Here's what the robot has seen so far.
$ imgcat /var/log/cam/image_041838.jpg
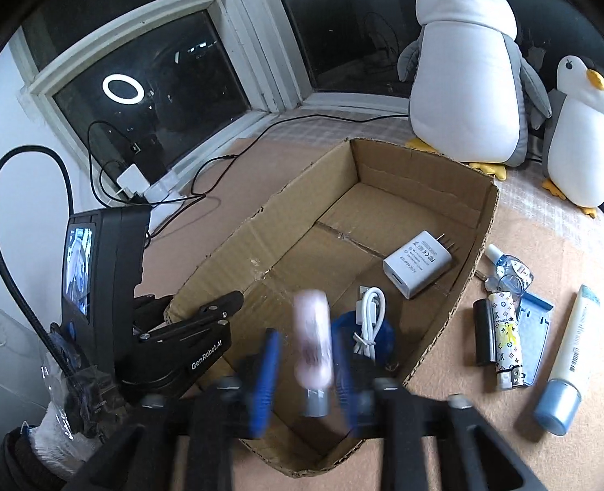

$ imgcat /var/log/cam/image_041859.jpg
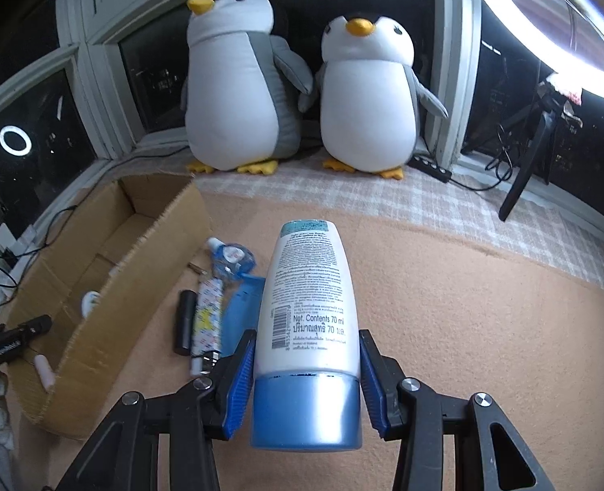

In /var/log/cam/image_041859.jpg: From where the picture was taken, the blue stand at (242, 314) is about 18.3cm away.
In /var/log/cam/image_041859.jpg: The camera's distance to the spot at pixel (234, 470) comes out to 10.6cm.
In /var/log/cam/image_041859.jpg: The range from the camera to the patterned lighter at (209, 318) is 17.0cm.
